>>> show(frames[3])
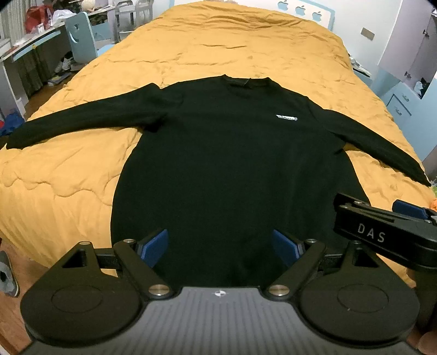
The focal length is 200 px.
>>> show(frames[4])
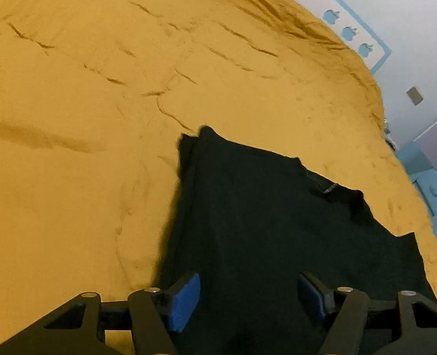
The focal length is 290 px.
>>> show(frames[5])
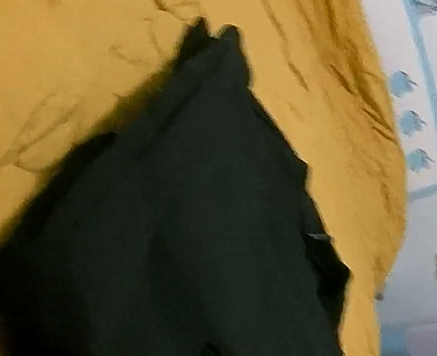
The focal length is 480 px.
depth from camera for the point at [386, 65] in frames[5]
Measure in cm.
The image puts the point at [386, 65] in frames[5] at a depth of 184.3 cm.

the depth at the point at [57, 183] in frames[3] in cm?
From the lens, the point at [57, 183] in frames[3] is about 31.7 cm away.

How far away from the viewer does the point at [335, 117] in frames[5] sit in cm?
From where the picture was taken, the point at [335, 117] in frames[5] is about 141.5 cm away.

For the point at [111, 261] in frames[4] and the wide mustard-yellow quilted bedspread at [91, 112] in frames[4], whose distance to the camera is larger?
Comparing the wide mustard-yellow quilted bedspread at [91, 112] in frames[4] and the point at [111, 261] in frames[4], the more distant object is the wide mustard-yellow quilted bedspread at [91, 112] in frames[4].

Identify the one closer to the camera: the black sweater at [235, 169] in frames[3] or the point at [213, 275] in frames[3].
Out of the black sweater at [235, 169] in frames[3] and the point at [213, 275] in frames[3], closest to the camera is the point at [213, 275] in frames[3].

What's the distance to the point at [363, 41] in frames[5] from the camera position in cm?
Looking through the camera, the point at [363, 41] in frames[5] is about 154.2 cm away.

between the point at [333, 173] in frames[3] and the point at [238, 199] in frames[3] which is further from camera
Between the point at [333, 173] in frames[3] and the point at [238, 199] in frames[3], the more distant from the lens is the point at [333, 173] in frames[3].

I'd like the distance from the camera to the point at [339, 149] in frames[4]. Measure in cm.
The distance from the camera to the point at [339, 149] in frames[4] is 68.4 cm.

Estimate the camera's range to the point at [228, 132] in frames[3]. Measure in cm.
The camera is separated from the point at [228, 132] in frames[3] by 46.3 cm.

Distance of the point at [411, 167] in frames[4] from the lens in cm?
The point at [411, 167] in frames[4] is at a depth of 191.5 cm.

